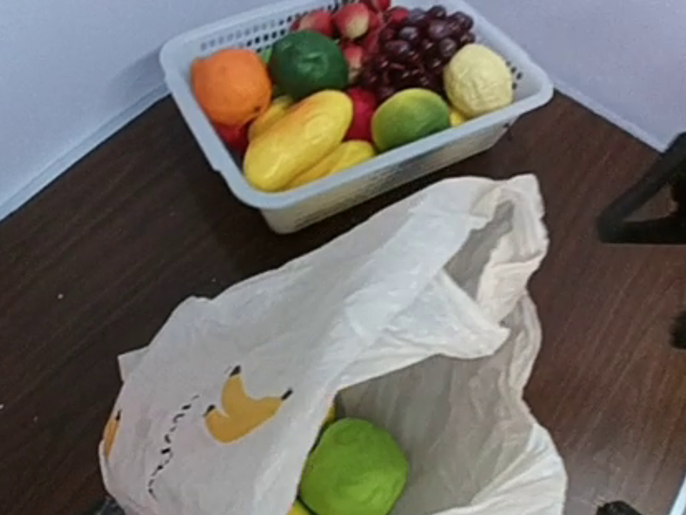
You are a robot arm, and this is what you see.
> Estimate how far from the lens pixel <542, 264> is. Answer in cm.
53.4
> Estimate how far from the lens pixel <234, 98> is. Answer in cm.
47.7
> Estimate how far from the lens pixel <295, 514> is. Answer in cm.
36.2
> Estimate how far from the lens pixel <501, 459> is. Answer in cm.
25.1
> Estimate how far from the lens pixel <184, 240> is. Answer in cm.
53.1
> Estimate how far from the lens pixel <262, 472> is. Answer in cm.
19.6
